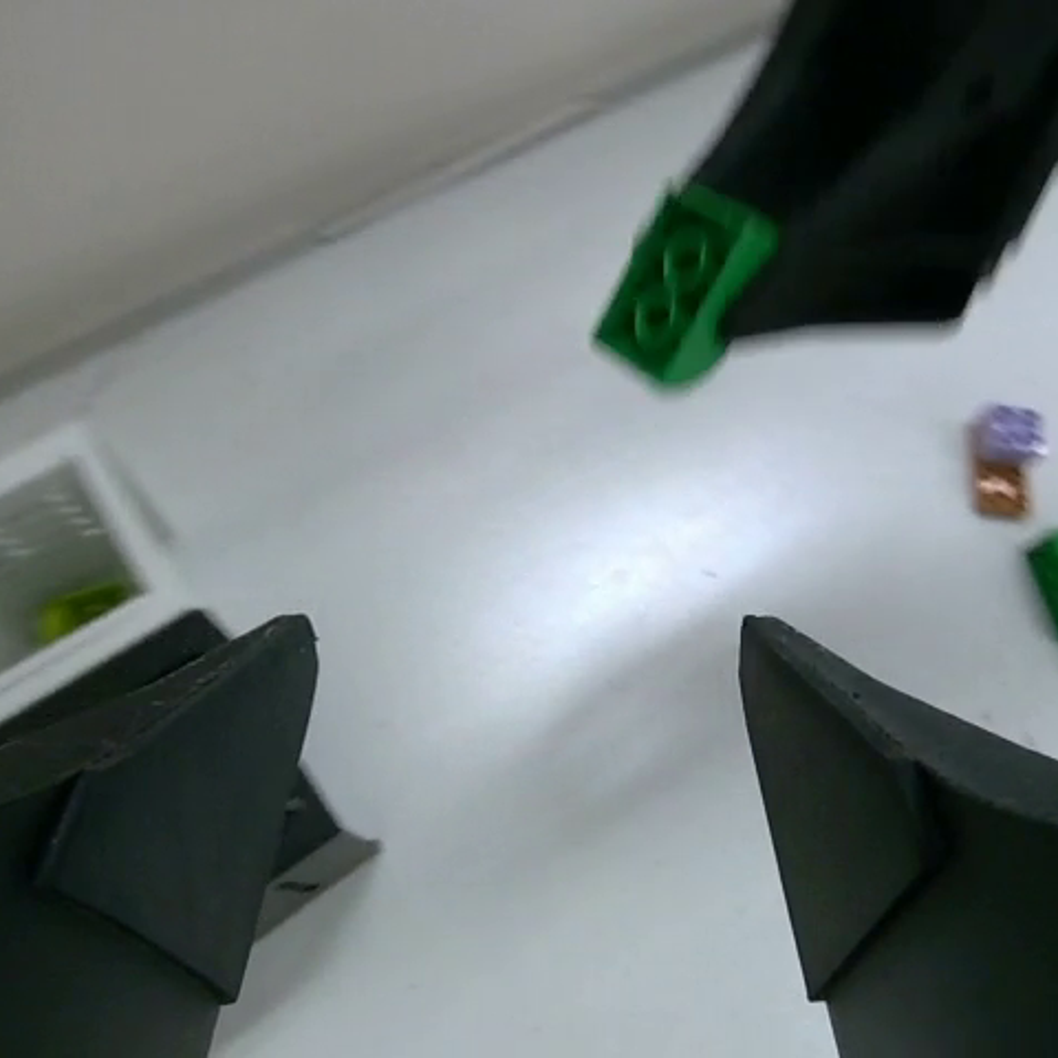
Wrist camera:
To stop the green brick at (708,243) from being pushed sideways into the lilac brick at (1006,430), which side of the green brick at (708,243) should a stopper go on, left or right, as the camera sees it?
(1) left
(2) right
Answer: (2)
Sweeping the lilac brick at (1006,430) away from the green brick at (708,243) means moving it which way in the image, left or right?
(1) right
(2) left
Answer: (1)
